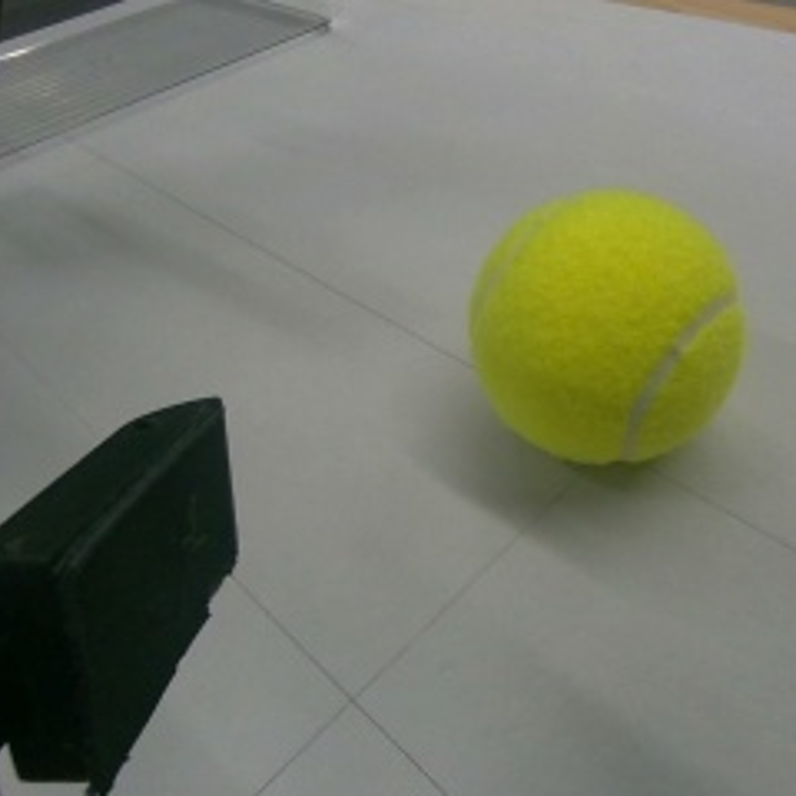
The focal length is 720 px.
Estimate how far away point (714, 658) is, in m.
0.153
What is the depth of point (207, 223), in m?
0.302
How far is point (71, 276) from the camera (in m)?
0.283
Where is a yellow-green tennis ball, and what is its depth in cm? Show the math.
Position in the image: (608, 326)
Endpoints: (472, 326), (744, 326)
Span in the image = 744 - 472 = 272 px
Physical span ≈ 6.1 cm
Depth = focal length · physical span / span in the image = 720 · 6.1 / 272 = 16.1 cm
